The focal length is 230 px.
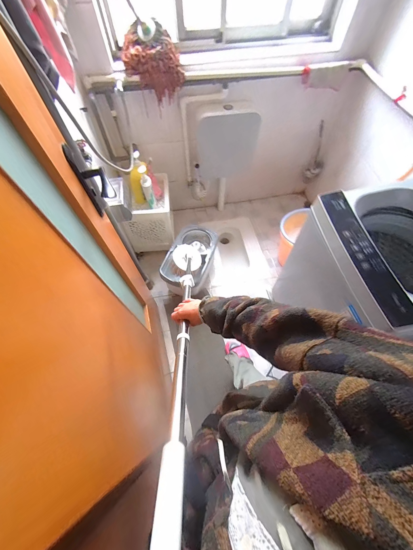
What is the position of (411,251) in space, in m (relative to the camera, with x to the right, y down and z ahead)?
(0.860, -0.098, 0.965)

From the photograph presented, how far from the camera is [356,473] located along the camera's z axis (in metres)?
0.154

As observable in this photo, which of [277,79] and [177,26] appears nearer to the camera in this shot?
[177,26]

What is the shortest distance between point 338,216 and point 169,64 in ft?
3.538

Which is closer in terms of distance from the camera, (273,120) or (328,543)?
(328,543)

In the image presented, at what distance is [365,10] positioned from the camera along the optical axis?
1.052 meters

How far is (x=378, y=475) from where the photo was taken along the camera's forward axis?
14.6cm

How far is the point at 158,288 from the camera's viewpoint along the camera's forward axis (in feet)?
5.809

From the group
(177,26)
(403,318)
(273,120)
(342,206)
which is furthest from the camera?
(273,120)

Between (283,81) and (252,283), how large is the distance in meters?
1.251

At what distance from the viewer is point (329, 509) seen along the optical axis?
15.0 cm

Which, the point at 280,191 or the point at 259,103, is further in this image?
the point at 280,191

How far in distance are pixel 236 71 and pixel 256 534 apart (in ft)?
5.454

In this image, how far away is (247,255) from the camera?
73.15 inches

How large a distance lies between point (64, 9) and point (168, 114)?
553mm

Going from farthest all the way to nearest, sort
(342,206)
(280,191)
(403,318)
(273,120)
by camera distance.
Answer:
(280,191) → (273,120) → (342,206) → (403,318)

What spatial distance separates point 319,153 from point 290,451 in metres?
1.994

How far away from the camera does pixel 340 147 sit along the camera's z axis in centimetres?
156.7

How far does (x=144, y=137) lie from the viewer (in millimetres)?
1402

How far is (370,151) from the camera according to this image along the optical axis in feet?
4.441

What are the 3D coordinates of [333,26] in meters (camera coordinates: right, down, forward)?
(0.657, -1.290, 1.191)

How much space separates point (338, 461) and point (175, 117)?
160.5 centimetres

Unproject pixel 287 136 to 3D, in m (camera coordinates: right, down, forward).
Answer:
(0.568, -0.975, 1.618)
